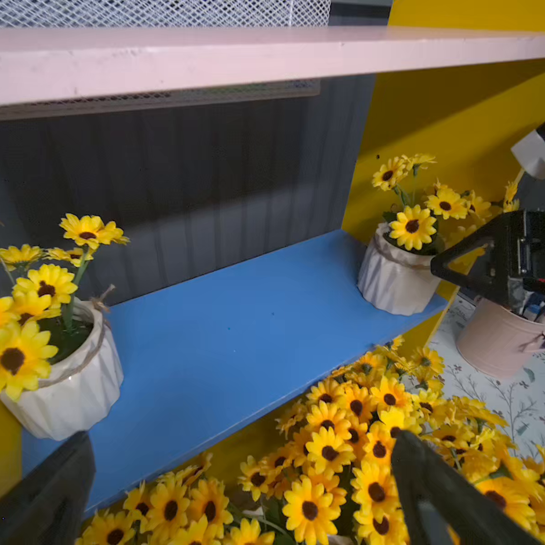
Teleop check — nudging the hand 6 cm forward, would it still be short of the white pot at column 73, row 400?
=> yes
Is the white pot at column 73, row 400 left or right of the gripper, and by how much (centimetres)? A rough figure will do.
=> 13 cm left
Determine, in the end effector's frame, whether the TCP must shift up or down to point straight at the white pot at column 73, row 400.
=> down
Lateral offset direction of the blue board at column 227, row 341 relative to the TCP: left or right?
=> left
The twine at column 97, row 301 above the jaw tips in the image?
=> yes
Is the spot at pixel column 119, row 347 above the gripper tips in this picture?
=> yes
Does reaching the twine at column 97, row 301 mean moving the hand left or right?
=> left
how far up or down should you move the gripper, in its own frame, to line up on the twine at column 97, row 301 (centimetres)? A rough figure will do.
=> 5 cm down
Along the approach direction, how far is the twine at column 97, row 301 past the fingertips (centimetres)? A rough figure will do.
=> 16 cm
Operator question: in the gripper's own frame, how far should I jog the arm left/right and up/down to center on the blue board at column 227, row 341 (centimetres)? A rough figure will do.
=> 2 cm left, 13 cm down
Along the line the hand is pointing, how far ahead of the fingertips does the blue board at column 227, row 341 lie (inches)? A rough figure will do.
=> 8 in
